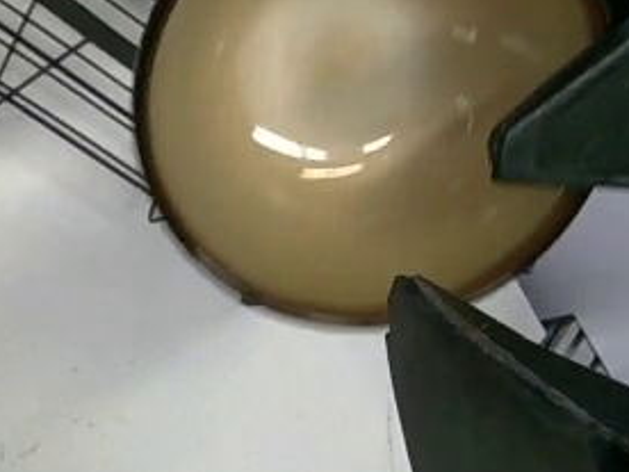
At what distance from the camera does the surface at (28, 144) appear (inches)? Close to 20 inches.
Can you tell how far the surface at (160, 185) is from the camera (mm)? Depth: 227 millimeters.
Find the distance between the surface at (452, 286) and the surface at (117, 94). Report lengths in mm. Straight line: 370 millimeters.
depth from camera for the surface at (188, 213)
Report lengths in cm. That's 23 centimeters.
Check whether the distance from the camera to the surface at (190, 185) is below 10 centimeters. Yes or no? no
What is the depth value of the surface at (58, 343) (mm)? I'd estimate 482 millimeters.
